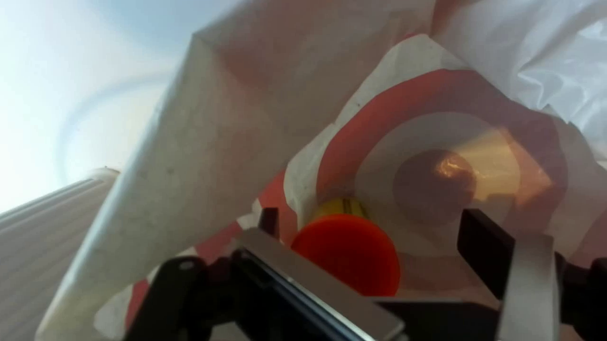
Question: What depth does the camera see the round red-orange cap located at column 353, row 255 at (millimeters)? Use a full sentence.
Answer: Along the camera's viewing axis, the round red-orange cap located at column 353, row 255 is 152 mm out.

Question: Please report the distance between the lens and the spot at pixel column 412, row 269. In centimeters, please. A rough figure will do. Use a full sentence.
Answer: The depth of the spot at pixel column 412, row 269 is 21 cm.

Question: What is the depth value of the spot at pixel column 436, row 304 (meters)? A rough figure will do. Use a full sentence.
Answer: The distance from the camera to the spot at pixel column 436, row 304 is 0.09 m.

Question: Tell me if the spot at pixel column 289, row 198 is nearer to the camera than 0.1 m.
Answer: No.

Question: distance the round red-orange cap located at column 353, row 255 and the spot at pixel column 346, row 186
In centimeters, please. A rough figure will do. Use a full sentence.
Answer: The segment joining the round red-orange cap located at column 353, row 255 and the spot at pixel column 346, row 186 has a length of 6 cm.

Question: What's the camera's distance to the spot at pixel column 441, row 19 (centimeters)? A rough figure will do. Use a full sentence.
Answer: The distance from the camera to the spot at pixel column 441, row 19 is 17 cm.

